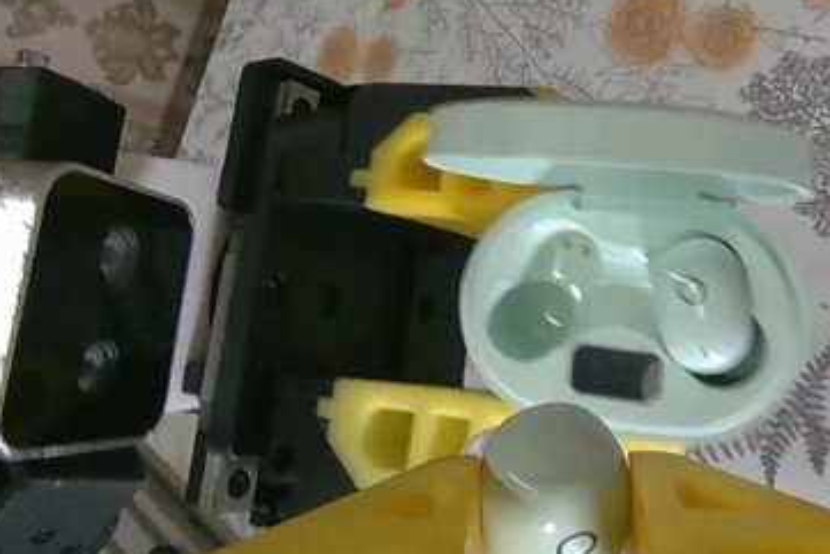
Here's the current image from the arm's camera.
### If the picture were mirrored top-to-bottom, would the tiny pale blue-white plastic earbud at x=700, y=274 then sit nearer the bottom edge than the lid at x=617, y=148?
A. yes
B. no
B

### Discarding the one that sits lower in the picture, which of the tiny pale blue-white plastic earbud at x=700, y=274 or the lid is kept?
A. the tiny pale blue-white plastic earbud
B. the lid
B

